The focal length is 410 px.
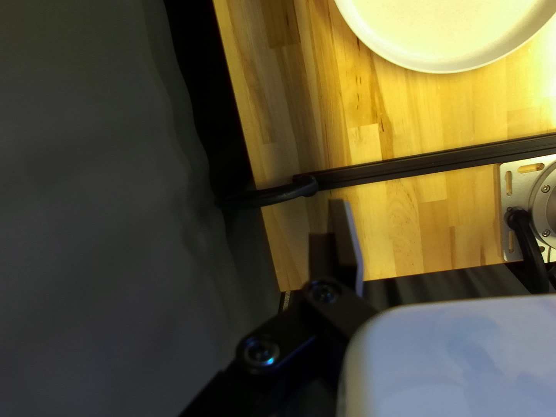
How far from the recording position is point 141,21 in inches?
19.78

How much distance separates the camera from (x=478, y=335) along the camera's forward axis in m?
0.071

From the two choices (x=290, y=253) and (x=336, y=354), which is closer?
(x=336, y=354)

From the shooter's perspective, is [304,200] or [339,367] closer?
[339,367]

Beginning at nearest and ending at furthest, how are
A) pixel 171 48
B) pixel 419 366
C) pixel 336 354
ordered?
pixel 419 366, pixel 336 354, pixel 171 48

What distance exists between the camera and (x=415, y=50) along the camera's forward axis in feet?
1.417

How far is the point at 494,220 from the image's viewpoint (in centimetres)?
48.4

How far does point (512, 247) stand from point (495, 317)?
0.483 metres

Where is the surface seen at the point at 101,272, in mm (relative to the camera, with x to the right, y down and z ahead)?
(-153, 56, 365)

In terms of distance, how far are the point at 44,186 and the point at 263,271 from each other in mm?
384

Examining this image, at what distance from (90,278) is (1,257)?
82mm

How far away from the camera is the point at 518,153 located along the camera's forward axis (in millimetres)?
451

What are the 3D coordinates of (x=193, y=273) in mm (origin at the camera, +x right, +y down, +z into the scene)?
(-107, 82, 527)

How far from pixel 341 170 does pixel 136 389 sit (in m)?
0.311

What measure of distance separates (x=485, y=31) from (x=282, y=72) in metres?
0.214

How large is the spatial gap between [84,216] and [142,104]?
0.563 feet

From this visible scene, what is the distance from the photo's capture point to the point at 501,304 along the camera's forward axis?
3.01 inches

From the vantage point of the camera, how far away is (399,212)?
0.494 metres

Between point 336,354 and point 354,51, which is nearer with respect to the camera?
point 336,354

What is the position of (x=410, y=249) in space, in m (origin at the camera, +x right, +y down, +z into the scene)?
(0.166, 0.051, 0.508)

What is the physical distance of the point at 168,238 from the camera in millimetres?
484

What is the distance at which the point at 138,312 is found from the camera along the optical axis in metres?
0.406

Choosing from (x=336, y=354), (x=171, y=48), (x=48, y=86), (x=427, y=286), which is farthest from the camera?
(x=171, y=48)
